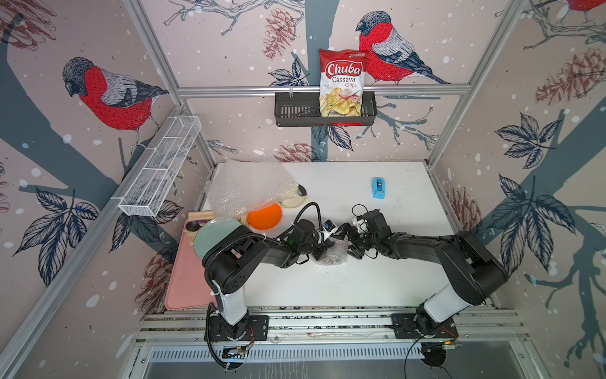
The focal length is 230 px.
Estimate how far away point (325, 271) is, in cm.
86.7
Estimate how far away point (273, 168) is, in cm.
118.8
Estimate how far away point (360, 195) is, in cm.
109.3
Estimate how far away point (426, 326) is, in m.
0.657
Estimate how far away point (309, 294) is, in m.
0.819
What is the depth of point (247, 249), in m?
0.547
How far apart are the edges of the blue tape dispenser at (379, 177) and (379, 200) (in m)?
0.112
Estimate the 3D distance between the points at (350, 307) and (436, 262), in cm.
40.4
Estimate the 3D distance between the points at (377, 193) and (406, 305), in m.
0.462
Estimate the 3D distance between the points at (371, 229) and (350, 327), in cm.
33.1
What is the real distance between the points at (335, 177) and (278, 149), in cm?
33.3
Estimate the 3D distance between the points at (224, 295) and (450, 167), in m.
1.122
